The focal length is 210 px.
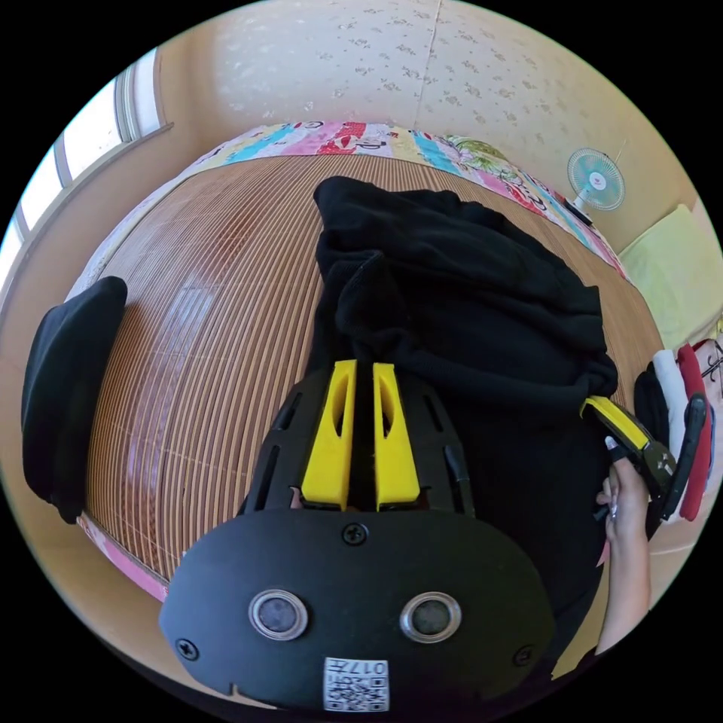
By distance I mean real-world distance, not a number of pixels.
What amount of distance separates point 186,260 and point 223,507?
1.179 feet

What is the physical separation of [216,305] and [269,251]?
10.7cm

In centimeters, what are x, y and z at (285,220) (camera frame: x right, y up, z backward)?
(-13.2, 24.3, -28.7)

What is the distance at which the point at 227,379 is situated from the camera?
18.2 centimetres

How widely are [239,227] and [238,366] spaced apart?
10.68 inches

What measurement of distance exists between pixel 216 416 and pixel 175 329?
5.37 inches

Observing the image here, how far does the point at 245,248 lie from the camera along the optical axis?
25.7cm

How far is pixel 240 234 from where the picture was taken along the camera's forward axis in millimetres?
270

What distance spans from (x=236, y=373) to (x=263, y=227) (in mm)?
255

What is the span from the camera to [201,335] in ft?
0.65

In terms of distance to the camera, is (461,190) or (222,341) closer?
(222,341)

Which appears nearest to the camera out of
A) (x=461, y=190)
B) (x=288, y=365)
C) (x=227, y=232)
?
(x=288, y=365)

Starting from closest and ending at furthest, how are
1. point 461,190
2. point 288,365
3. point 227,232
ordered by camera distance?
1. point 288,365
2. point 227,232
3. point 461,190

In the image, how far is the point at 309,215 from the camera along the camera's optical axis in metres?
0.29

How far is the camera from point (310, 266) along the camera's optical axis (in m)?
0.24

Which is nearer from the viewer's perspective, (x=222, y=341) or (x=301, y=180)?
(x=222, y=341)

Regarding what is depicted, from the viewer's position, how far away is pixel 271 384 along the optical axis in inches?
7.23

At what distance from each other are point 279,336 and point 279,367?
0.03 m

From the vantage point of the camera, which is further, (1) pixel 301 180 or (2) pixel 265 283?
(1) pixel 301 180

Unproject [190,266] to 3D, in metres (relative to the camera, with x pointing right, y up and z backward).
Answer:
(-0.271, 0.158, -0.241)

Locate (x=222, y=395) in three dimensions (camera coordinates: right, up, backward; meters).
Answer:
(-0.136, -0.026, -0.176)

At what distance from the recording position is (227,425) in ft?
0.54

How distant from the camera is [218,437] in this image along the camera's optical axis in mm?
161
